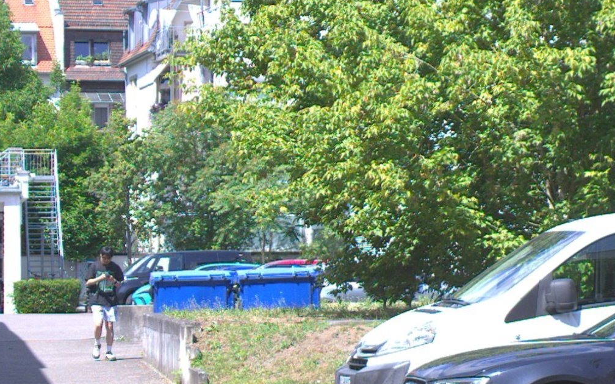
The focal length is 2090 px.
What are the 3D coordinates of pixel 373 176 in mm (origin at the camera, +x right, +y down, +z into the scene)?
(778, -184, 24645)

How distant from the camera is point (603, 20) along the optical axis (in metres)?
24.5

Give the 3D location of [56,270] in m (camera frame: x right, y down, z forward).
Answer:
(-9.43, 2.93, 78.32)

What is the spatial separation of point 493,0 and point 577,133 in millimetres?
2168

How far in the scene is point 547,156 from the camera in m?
24.7

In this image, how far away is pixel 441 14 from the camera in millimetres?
24772

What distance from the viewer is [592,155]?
83.2 ft

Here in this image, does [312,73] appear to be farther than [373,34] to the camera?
Yes

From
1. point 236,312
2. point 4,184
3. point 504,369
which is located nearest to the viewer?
point 504,369

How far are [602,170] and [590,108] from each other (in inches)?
49.2

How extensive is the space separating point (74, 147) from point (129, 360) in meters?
47.0

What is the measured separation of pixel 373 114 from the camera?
2379 centimetres

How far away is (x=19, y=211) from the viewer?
67.5 metres

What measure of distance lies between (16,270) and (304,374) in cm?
4874

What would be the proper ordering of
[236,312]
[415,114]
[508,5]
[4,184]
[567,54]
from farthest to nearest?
[4,184] → [236,312] → [567,54] → [508,5] → [415,114]

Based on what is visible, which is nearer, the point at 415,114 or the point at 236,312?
the point at 415,114

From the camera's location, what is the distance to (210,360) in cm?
2520

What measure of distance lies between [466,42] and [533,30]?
102 inches

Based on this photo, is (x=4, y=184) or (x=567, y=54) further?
(x=4, y=184)

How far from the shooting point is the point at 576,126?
77.8ft

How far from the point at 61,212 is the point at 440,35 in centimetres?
4990

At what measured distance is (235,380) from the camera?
24.2 m

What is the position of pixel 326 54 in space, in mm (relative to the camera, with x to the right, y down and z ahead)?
(248, -1811, 27721)
